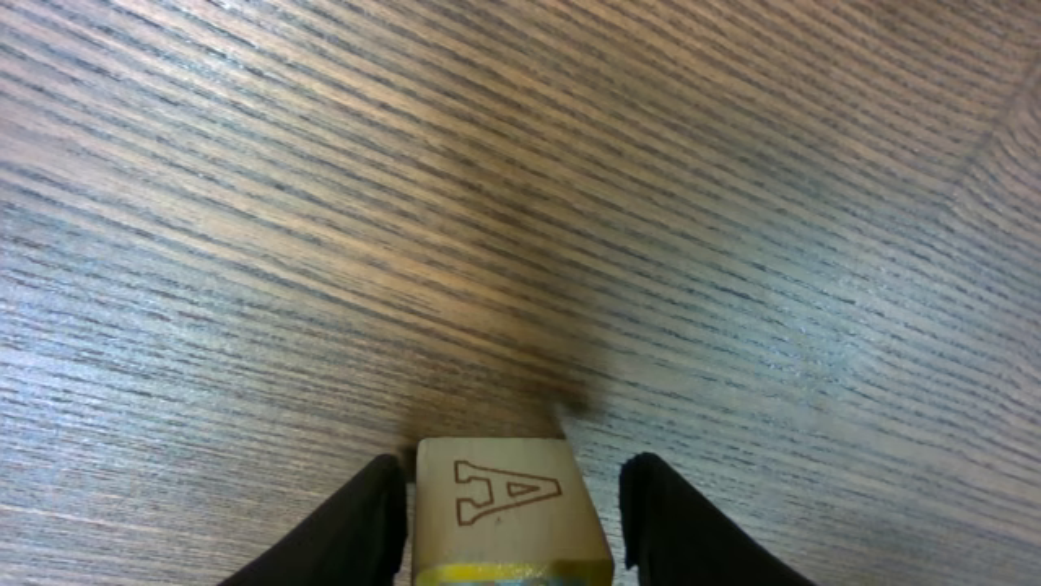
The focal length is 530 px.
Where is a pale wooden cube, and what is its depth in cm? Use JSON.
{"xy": [508, 521], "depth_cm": 8.1}
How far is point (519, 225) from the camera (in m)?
0.091
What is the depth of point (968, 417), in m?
0.123
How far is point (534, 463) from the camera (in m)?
0.096
